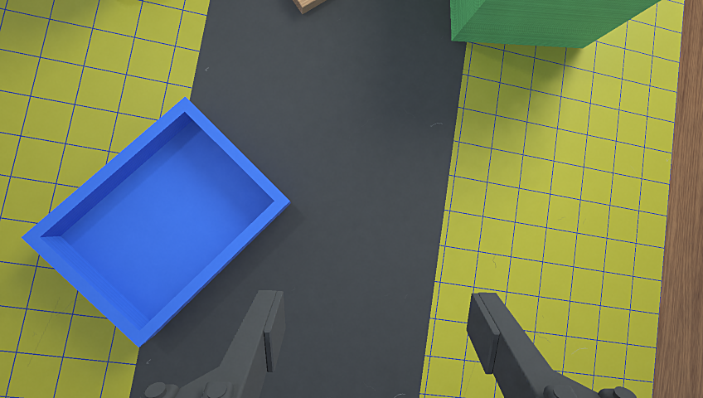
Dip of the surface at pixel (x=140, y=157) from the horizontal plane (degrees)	90
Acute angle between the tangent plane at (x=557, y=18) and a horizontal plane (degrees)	90
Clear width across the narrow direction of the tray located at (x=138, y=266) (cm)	9.0
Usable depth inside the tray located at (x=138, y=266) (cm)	2.1
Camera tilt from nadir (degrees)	9
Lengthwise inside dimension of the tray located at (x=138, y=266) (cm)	12.5
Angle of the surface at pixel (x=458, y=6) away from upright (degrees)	0
